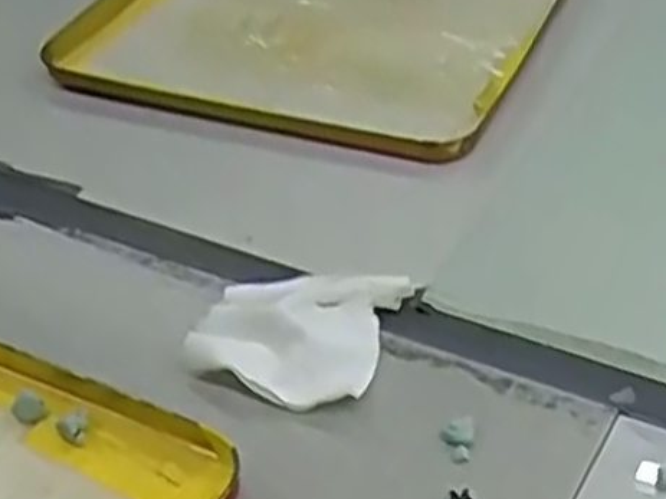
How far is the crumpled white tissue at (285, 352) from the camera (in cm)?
43.7
